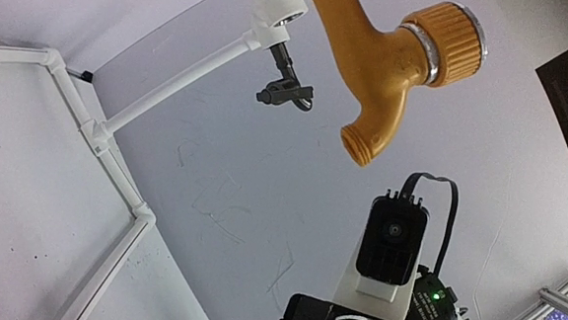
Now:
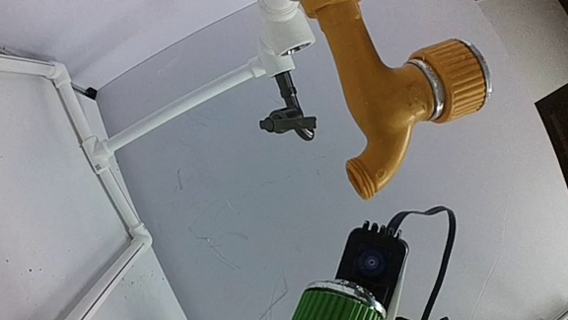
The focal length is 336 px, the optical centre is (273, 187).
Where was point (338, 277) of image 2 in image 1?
moved
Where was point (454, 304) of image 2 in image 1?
[458, 273]
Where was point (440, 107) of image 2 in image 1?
[434, 70]
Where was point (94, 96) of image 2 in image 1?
[90, 79]
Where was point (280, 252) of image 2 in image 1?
[284, 224]
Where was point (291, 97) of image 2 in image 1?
[287, 68]
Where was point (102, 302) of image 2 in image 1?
[108, 284]
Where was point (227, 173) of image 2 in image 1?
[227, 147]
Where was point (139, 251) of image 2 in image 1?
[143, 230]
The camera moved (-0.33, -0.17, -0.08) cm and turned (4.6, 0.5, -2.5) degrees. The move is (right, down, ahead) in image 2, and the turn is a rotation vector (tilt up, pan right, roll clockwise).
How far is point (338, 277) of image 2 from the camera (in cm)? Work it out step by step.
Same point in image 1: it moved, so can't triangulate
Estimated depth: about 19.1 cm
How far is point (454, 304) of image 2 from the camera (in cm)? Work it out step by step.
Same point in image 1: (458, 273)
Lens distortion: too large to triangulate
Estimated depth: about 64.8 cm
